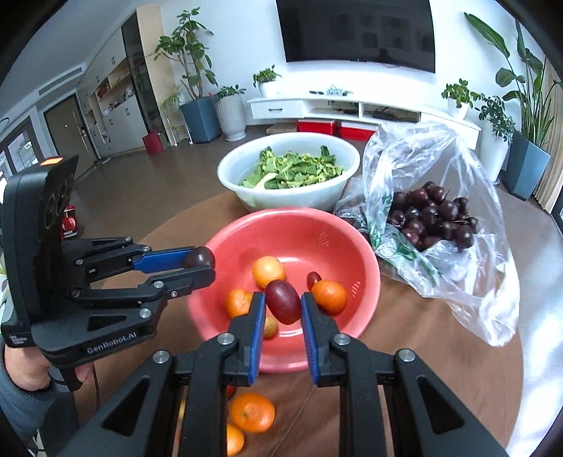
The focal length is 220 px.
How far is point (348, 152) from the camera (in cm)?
34.2
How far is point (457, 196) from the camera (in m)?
0.251
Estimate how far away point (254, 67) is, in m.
1.583
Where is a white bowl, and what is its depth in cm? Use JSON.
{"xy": [321, 195], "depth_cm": 28.8}
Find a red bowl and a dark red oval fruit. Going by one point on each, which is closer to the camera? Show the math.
Red bowl: at (308, 240), depth: about 27.8 cm
Dark red oval fruit: at (282, 298), depth: about 12.0 cm
Comparison: 12.0 < 27.8
Closer to the camera: dark red oval fruit
